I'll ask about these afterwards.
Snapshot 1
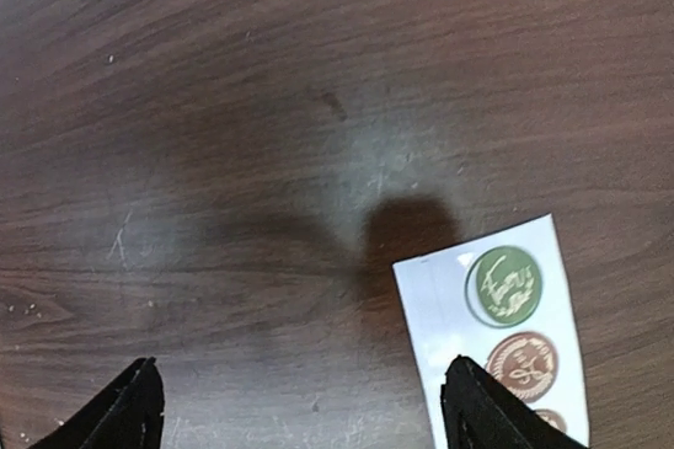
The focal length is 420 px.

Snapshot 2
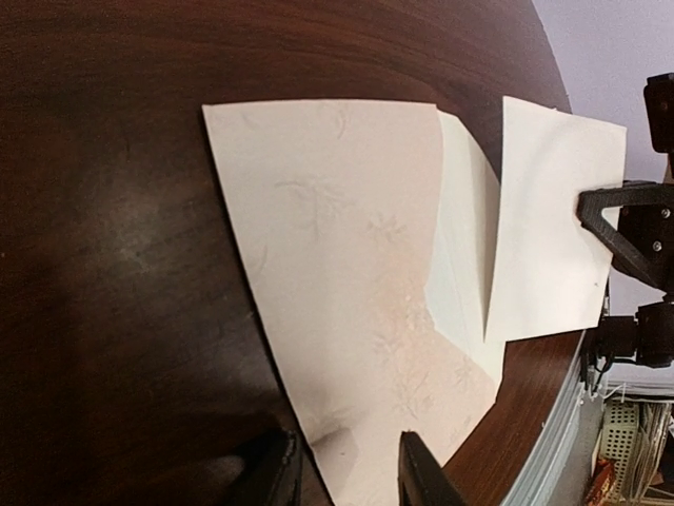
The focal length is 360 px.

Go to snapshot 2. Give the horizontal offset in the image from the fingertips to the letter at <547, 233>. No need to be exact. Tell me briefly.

For the letter at <547, 233>: 109 millimeters to the right.

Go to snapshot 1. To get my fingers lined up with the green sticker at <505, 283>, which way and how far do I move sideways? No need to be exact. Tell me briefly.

80 millimeters to the right, approximately.

